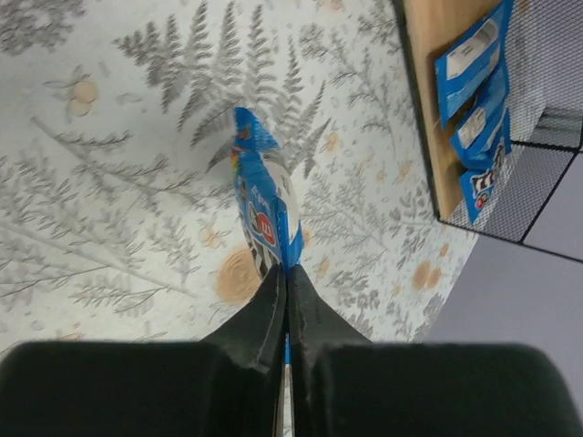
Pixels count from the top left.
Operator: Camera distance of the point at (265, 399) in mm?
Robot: Looks like 49 mm.
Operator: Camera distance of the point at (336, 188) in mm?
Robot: Looks like 326 mm.
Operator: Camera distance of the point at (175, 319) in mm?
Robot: Looks like 252 mm.
